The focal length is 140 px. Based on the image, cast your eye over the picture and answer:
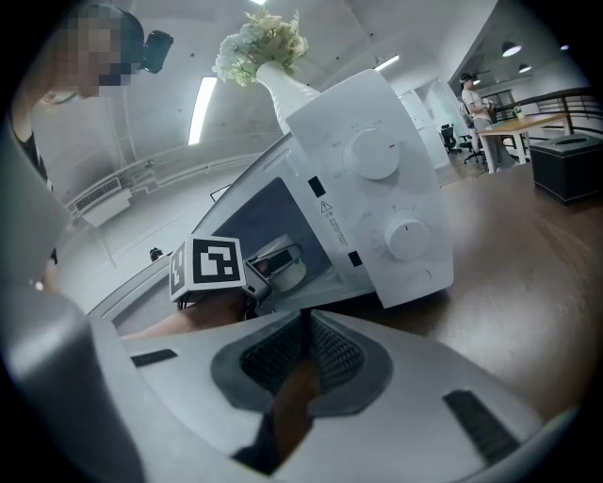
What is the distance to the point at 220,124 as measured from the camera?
263.6 cm

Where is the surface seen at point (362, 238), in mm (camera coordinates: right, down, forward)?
(59, -3, 139)

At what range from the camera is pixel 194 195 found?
2.69 metres

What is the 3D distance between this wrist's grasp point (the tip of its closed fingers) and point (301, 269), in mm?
146

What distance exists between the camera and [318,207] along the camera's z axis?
6.61 inches

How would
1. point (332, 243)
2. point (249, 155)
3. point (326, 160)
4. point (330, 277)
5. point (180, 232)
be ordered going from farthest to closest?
point (249, 155) > point (180, 232) > point (330, 277) > point (332, 243) > point (326, 160)

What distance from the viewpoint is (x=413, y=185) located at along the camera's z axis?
9.9 cm

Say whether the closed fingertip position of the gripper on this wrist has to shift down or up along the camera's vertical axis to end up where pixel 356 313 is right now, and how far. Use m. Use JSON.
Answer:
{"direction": "down", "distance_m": 0.059}

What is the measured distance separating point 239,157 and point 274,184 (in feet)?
12.95

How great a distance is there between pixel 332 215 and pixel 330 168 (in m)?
0.06

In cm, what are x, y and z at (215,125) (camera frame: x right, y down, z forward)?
(-216.8, -279.6, 256.5)

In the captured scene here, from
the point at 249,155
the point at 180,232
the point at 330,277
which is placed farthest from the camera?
the point at 249,155

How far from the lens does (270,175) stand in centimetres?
16.7

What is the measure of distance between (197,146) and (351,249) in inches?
161.61

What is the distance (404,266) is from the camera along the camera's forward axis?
0.433ft

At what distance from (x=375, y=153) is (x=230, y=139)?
13.036ft

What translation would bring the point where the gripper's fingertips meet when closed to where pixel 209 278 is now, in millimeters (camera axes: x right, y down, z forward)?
(-92, -14, 23)

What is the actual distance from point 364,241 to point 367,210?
3.3cm

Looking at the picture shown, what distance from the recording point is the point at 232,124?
2.87m

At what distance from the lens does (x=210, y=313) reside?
147 millimetres

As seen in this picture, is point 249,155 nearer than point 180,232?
No

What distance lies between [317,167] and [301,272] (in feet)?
0.59

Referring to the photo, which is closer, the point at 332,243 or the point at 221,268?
the point at 221,268

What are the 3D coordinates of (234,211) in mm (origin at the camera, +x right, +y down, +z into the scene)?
(-109, -45, 206)

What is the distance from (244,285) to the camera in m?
0.15

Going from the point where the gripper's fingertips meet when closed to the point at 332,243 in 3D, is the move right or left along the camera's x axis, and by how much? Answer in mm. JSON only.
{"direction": "right", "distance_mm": 43}

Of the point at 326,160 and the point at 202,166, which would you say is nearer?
the point at 326,160
